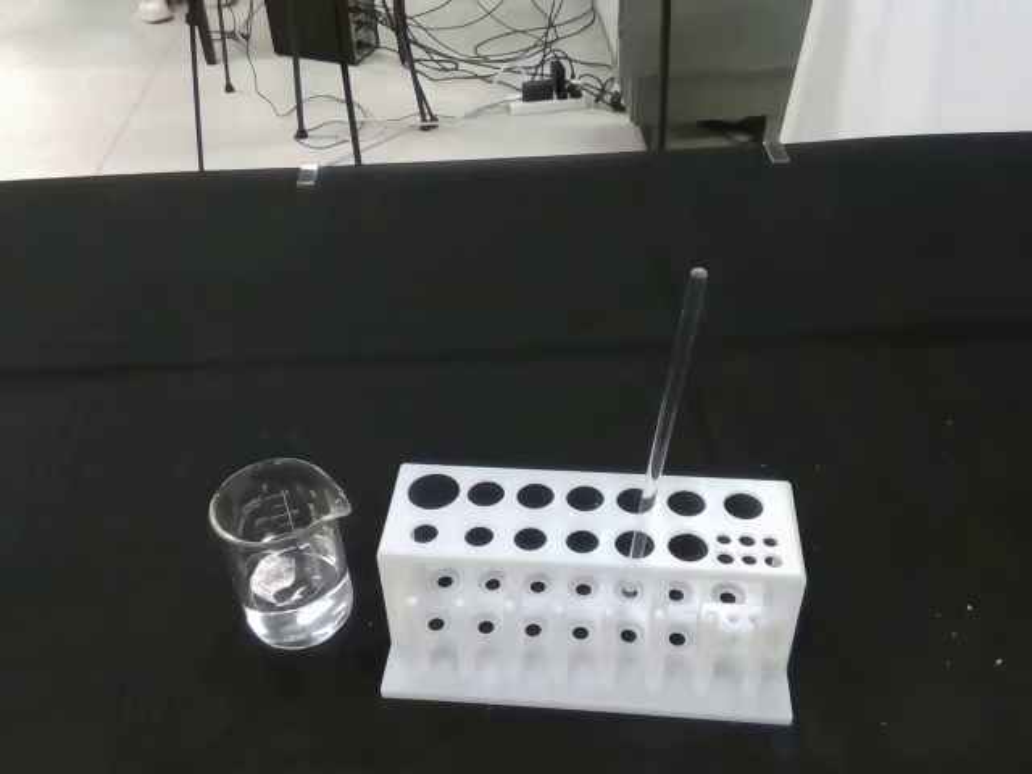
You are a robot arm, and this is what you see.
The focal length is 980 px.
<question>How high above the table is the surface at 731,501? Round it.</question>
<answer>8 centimeters</answer>
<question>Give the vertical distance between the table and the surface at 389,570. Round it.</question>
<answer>8 centimeters</answer>
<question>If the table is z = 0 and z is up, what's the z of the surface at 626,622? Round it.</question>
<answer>2 centimeters</answer>
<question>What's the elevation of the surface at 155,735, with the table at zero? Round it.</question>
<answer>0 centimeters</answer>
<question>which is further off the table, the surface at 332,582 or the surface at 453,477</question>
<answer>the surface at 453,477</answer>
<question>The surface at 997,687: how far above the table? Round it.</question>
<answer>0 centimeters</answer>
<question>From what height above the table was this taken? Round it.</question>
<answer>50 centimeters</answer>
